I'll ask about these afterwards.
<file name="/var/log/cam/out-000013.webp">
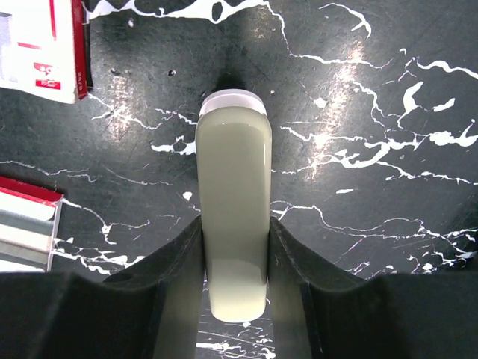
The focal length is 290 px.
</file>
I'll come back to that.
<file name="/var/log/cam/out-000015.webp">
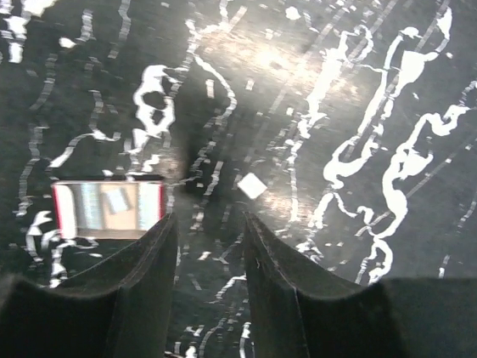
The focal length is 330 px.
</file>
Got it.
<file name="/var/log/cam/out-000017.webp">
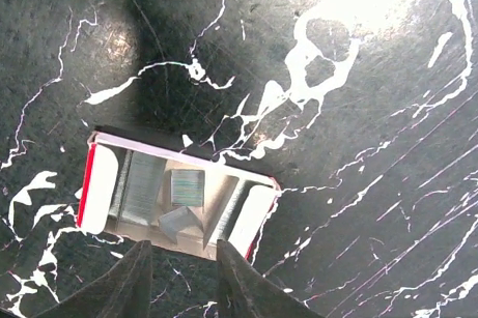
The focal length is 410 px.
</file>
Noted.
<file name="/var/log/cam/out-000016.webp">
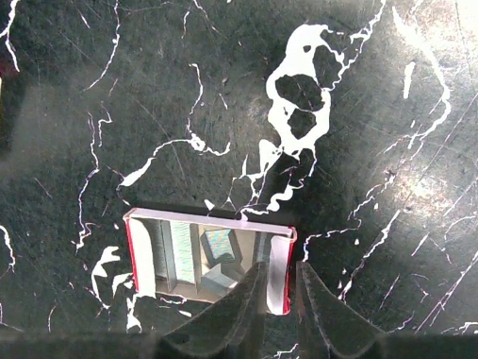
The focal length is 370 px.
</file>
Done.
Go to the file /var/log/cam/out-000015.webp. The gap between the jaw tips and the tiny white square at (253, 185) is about 8.0 centimeters.
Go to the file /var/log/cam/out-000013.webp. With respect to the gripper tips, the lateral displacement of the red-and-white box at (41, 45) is 7.9 centimeters left.
